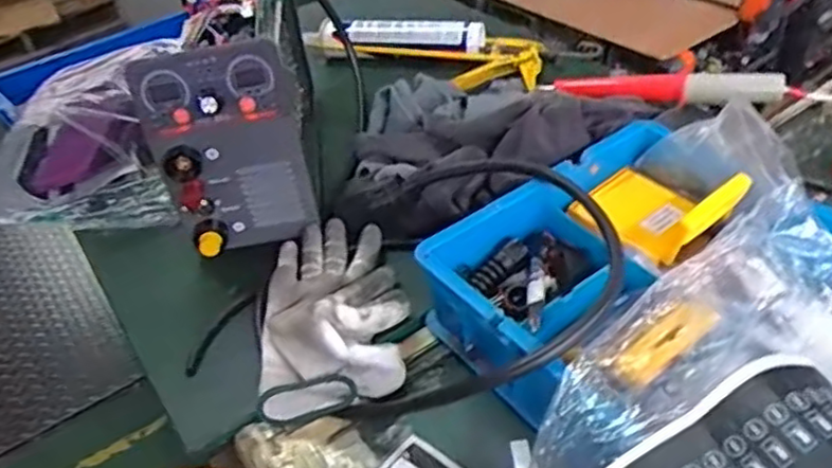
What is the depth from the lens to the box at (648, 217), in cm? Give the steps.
Opposite edges: (568, 207), (729, 214)
Actual span parallel to the image plane ≈ 13.5 cm
Span in pixels = √((729 - 568)² + (214 - 207)²) = 161 px
Focal length ≈ 710 px
Depth = focal length × actual span / span in pixels = 710 × 13.5 / 161 = 59.5 cm
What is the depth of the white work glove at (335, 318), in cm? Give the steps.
Opposite edges: (336, 217), (336, 404)
Actual span parallel to the image plane ≈ 15.3 cm
Span in pixels = 404 - 217 = 187 px
Depth = focal length × actual span / span in pixels = 710 × 15.3 / 187 = 58.1 cm
